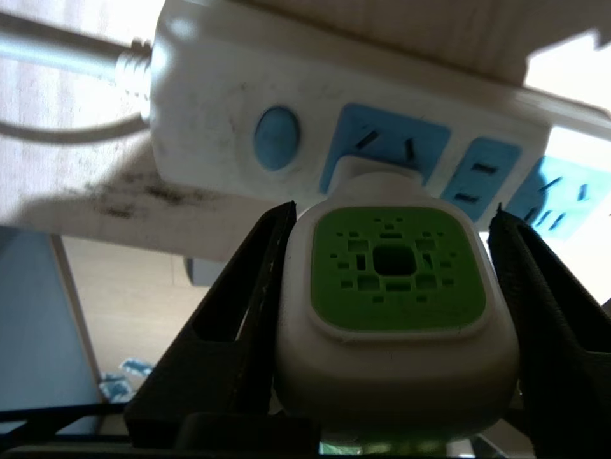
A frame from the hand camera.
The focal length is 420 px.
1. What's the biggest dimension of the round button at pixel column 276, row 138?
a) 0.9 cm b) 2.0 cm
b)
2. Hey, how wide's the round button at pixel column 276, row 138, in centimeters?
1.4 cm
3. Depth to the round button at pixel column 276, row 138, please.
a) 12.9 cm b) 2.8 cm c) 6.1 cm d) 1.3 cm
a)
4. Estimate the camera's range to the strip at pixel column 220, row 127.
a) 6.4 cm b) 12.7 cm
b)
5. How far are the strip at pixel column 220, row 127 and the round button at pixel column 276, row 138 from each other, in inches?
0.7 in
